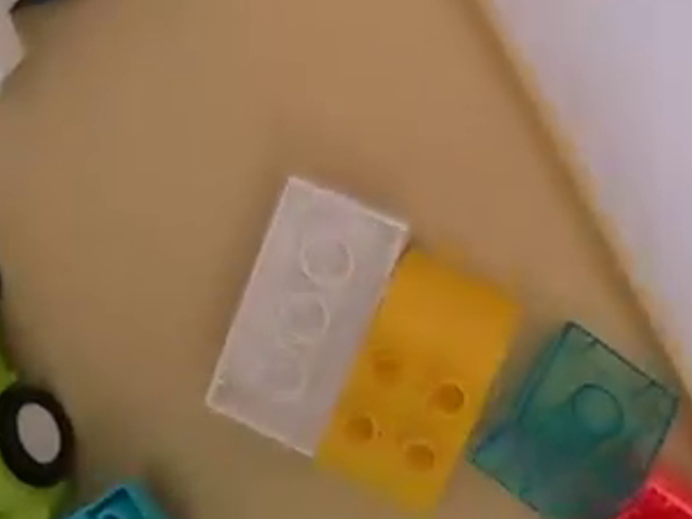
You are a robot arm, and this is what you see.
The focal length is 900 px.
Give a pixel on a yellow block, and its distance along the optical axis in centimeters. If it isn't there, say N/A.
423,377, 21cm
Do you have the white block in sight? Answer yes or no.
Yes
